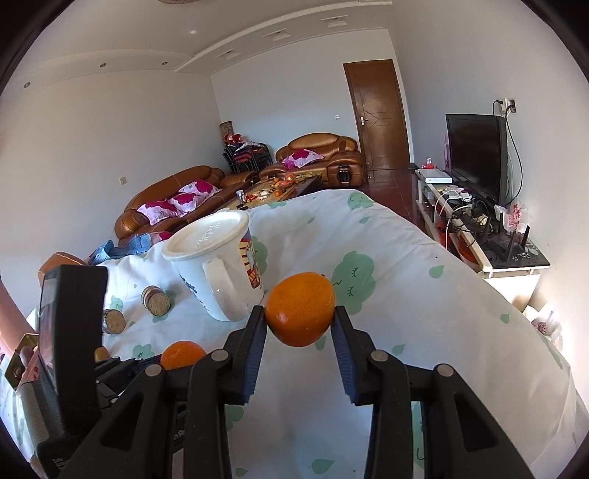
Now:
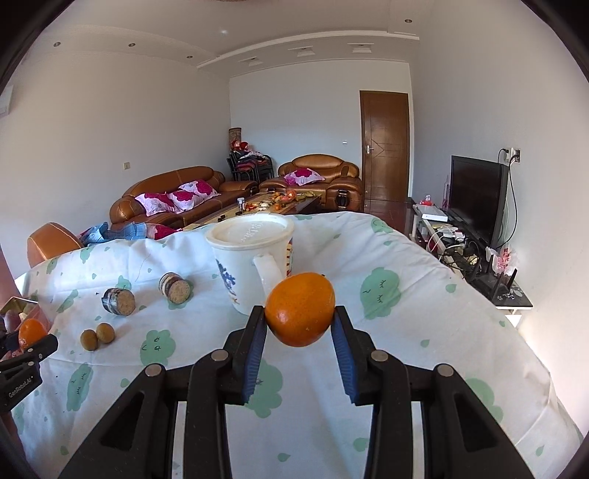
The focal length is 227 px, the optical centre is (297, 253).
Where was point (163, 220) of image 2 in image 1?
[167, 226]
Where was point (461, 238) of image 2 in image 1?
[468, 198]
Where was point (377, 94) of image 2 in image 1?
[361, 64]
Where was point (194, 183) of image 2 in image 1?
[193, 184]
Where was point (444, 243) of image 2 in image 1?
[451, 205]
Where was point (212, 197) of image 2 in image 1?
[214, 194]
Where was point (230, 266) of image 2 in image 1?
[190, 275]
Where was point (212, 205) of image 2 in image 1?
[214, 202]
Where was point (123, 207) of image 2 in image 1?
[127, 221]
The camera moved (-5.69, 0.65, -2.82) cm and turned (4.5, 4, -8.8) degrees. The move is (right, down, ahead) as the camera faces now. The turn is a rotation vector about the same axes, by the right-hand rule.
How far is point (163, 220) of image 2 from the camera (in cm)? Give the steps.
Same point in image 1: (167, 226)
Lens distortion: too large to triangulate
Depth by eye ≈ 190.1 cm
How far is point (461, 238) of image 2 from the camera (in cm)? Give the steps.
Same point in image 1: (468, 198)
Lens distortion: too large to triangulate
Depth by eye ≈ 115.4 cm
